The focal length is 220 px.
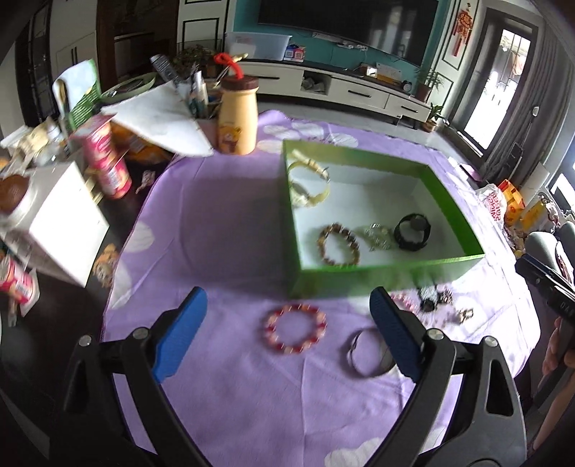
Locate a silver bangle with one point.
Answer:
[366, 353]

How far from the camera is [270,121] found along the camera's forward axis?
47.6 cm

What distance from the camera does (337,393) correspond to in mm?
167

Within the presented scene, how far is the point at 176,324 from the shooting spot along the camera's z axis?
0.251 feet

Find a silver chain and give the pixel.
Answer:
(377, 236)

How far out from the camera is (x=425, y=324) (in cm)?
22.3

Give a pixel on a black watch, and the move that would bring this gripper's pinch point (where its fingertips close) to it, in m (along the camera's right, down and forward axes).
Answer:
(413, 231), offset (0.205, -0.028, 0.188)

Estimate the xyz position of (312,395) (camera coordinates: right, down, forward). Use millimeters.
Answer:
(24, 160, 165)

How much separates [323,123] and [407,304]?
47.0cm

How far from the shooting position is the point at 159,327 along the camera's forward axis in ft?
0.233

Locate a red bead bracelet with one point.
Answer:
(295, 327)

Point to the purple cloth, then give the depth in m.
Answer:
[223,223], 0.275 m

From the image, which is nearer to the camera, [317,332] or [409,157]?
[317,332]

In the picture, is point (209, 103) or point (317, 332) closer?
point (317, 332)

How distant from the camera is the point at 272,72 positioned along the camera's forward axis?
141.7 centimetres

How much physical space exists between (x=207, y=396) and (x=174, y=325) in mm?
140

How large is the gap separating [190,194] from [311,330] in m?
0.241

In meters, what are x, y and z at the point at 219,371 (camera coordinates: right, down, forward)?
(-0.063, 0.134, 0.168)

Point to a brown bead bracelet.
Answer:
[339,244]

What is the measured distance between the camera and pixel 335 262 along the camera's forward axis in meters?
0.262

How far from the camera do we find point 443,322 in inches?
8.89

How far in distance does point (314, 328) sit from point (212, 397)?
0.125m

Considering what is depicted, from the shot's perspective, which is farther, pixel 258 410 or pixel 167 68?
pixel 167 68
